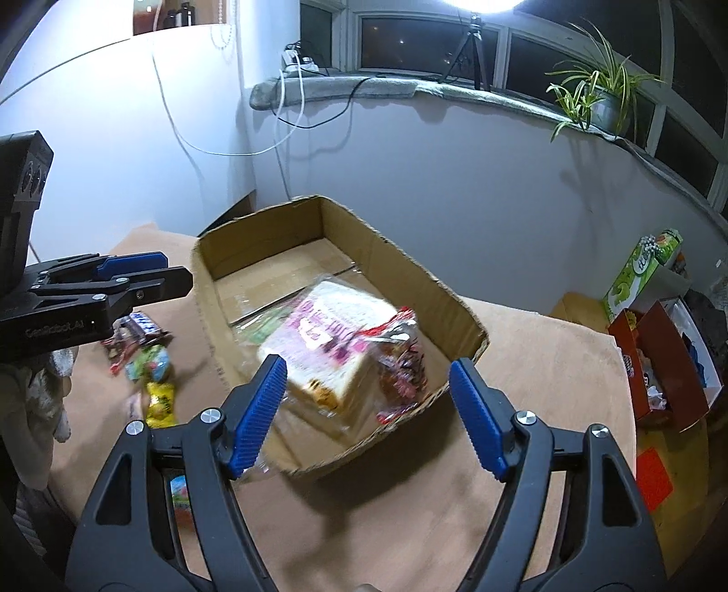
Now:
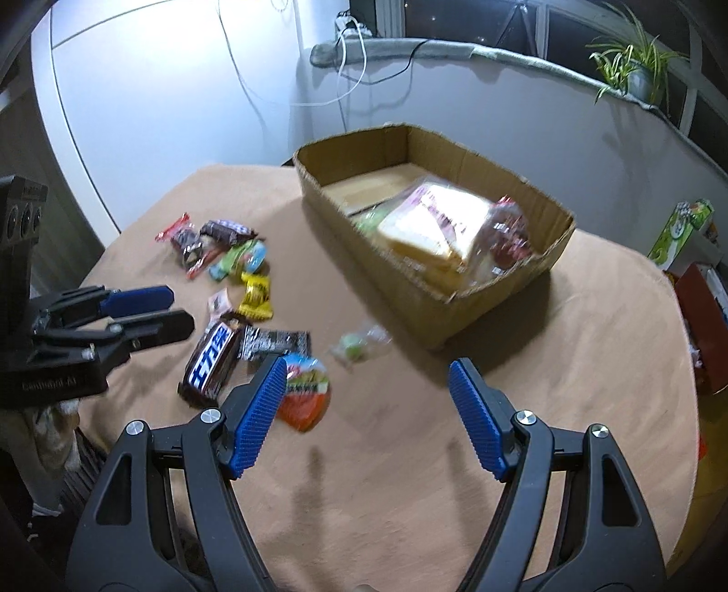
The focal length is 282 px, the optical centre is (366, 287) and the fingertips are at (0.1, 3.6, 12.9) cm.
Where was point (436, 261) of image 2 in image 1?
[307, 400]
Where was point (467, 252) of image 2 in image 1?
[344, 392]
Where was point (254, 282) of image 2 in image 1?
[158, 394]
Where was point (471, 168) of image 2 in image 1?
[380, 257]
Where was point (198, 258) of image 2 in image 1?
[118, 353]
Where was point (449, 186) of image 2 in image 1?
[349, 287]
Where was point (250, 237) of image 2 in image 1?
[159, 337]
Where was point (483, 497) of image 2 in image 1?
out of view
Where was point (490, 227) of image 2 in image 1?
[375, 357]
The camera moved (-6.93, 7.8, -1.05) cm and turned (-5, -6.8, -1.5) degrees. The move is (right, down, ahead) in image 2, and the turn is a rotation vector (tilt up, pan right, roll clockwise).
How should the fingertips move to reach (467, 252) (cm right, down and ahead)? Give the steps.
In image 1: (344, 392)
Lens distortion: small
With the camera's turn undone = (344, 392) rotated by (5, 6.8, 1.5) degrees = (375, 364)
Shift in y = 364 - 252 = 112 px
Pixels from centre = 364 - 287 = 77 px
Depth = (focal length × move down - pixels from centre × move ahead) / shift = (282 × 7.8 - 77 × (-1.05)) / 112 = (2199.6 - (-80.85)) / 112 = 2280.45 / 112 = 20.4 cm
Right of the camera ≈ 7.8 cm
Down from the camera ≈ -2.6 cm
From the fingertips = (right, down, depth) - fingertips = (7.8, -2.6, 20.4) - (0.1, 3.6, 12.9) = (7.7, -6.2, 7.5) cm
Would the fingertips close on that exact spot? no
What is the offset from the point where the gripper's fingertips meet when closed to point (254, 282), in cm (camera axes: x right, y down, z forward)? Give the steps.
In image 1: (158, 394)
Lens distortion: too large to triangulate
Depth by eye ≈ 22.2 cm
Right of the camera ≈ -9.4 cm
Down from the camera ≈ -0.4 cm
From the fingertips = (right, down, depth) - fingertips = (-9.4, -0.4, 22.2) - (0.1, 3.6, 12.9) = (-9.5, -4.0, 9.3) cm
Would the fingertips close on that exact spot? no
